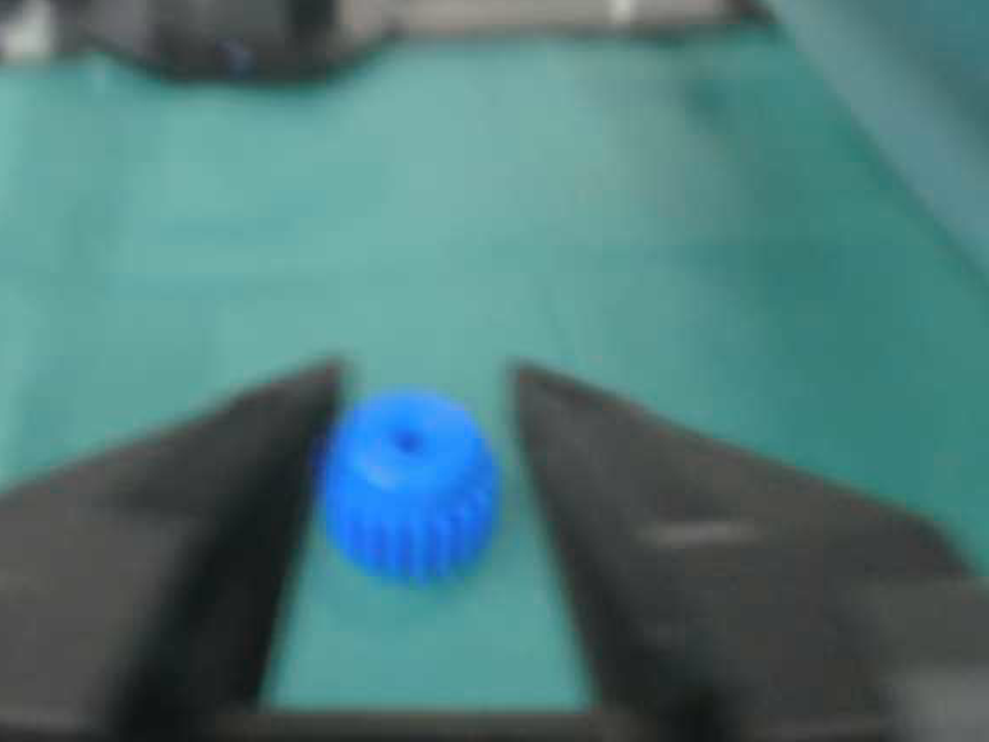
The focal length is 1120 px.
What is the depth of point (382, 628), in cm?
39.5
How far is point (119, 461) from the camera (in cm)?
11.0
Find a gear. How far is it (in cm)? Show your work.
Location: (406, 485)
Edges: (409, 390), (409, 580)
Span in pixels = 580 - 390 = 190 px
Physical span: about 7.0 cm
Depth = focal length * physical span / span in pixels = 1120 * 7.0 / 190 = 41.3 cm
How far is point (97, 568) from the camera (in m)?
0.088
